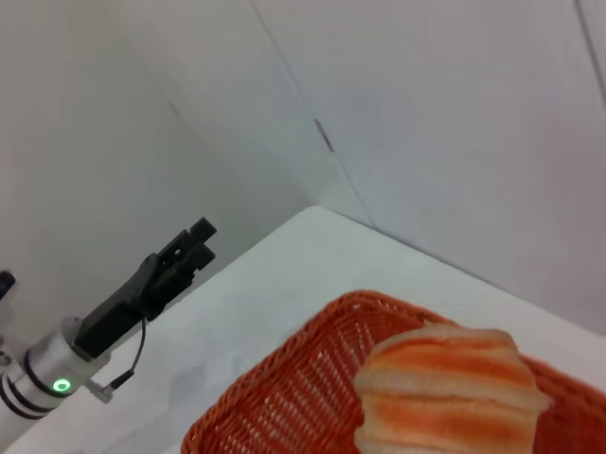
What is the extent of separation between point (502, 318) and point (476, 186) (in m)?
0.126

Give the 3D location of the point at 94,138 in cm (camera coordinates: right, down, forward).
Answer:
(-41.7, -17.4, 112.1)

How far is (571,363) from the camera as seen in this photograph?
16.75 inches

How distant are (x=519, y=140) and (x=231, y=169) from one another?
86.2 centimetres

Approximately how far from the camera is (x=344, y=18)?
445 millimetres

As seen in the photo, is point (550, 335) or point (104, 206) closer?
point (550, 335)

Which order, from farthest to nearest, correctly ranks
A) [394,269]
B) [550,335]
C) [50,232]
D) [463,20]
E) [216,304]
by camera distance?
[50,232]
[216,304]
[394,269]
[550,335]
[463,20]

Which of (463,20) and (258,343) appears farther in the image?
(258,343)

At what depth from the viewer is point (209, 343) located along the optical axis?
705mm

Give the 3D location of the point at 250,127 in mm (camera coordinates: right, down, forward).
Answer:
(-89, -152, 861)

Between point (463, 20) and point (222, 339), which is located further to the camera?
point (222, 339)

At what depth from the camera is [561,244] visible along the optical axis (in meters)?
0.399

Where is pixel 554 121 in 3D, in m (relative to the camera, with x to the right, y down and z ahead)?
(0.140, -0.061, 0.331)

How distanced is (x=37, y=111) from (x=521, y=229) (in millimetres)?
939

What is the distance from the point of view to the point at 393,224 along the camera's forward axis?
0.640m

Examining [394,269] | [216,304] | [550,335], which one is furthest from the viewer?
[216,304]

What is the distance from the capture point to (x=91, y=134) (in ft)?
3.659

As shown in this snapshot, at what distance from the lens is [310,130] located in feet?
2.165

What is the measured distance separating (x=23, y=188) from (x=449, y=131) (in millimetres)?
935

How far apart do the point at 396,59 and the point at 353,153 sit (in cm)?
18.7

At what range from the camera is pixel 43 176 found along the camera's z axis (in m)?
1.107

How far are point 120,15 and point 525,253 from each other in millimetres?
901

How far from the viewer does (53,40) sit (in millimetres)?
1035
